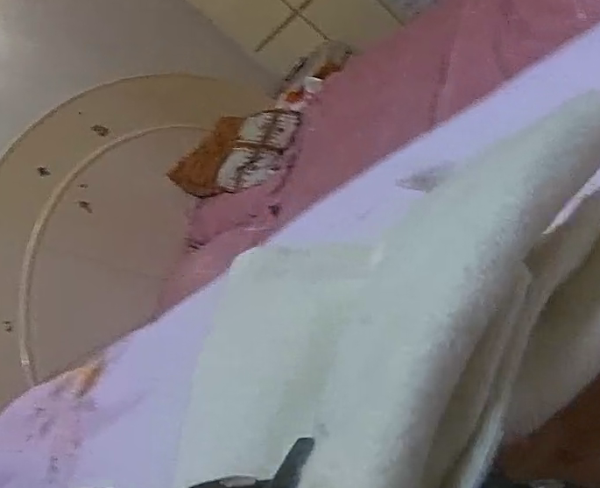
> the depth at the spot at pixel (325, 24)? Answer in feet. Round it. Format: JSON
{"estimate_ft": 9}
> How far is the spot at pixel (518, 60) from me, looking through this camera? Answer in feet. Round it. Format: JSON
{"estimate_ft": 4}
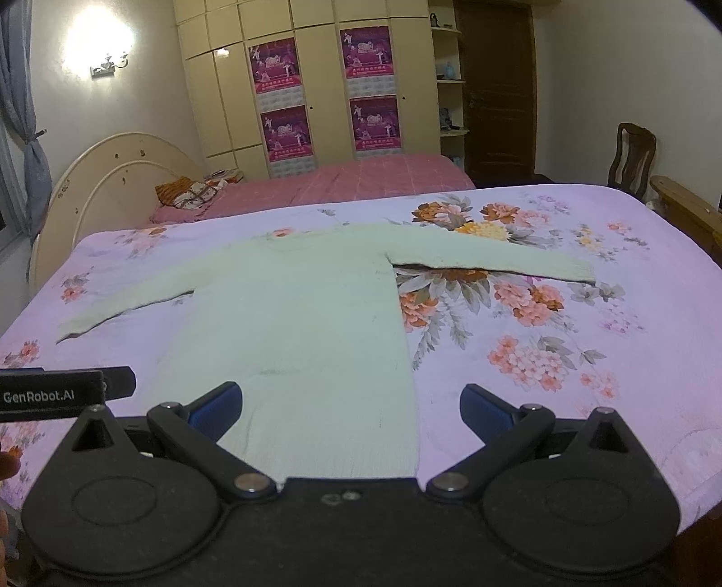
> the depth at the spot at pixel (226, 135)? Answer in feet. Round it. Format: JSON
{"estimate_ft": 8}
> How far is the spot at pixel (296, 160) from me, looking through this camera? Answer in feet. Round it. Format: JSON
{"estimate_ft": 9}
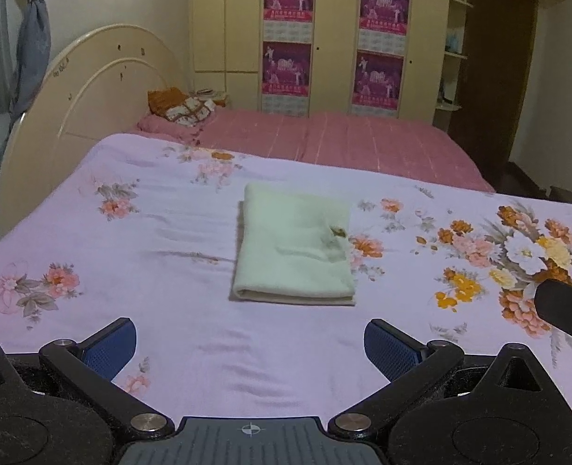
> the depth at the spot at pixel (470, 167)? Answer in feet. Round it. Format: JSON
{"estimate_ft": 6}
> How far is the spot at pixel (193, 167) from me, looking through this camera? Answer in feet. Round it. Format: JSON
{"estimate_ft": 3}
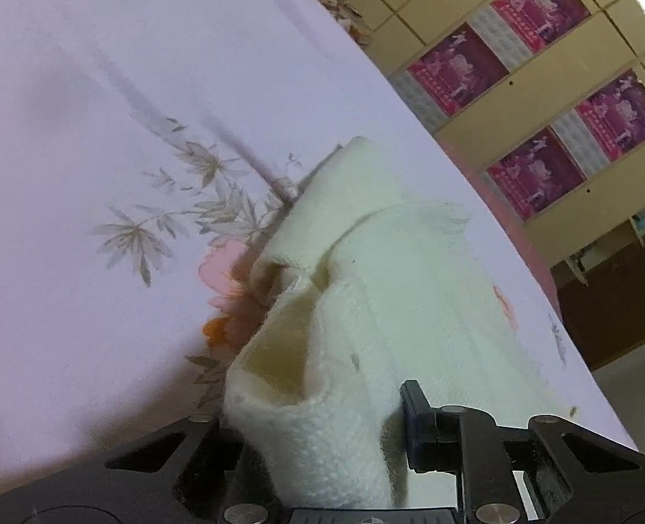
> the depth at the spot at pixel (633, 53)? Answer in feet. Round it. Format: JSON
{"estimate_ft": 6}
